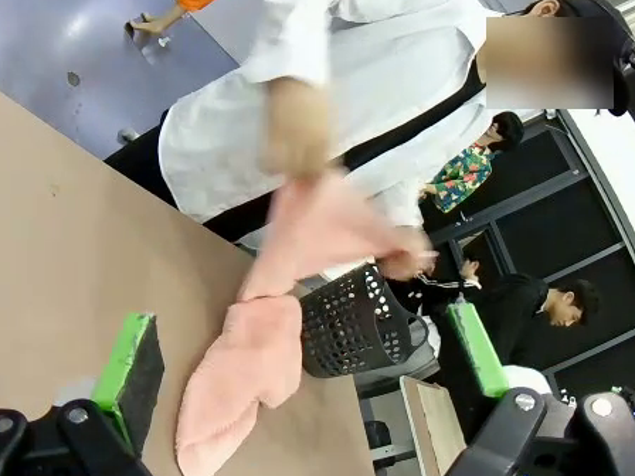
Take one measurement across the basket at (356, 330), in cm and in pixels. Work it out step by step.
True span: about 20.9 cm
Opposite edges: (330, 282), (376, 368)
Span in pixels = sqrt((376 - 330)^2 + (368 - 282)^2) = 98 px
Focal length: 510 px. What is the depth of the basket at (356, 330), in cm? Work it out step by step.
Depth = focal length * true span / span in pixels = 510 * 20.9 / 98 = 108.8 cm
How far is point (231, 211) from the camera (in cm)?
97.9
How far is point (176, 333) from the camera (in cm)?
74.6
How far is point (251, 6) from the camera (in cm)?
509.3
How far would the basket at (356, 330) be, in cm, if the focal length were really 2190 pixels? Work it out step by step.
Depth = focal length * true span / span in pixels = 2190 * 20.9 / 98 = 467.1 cm
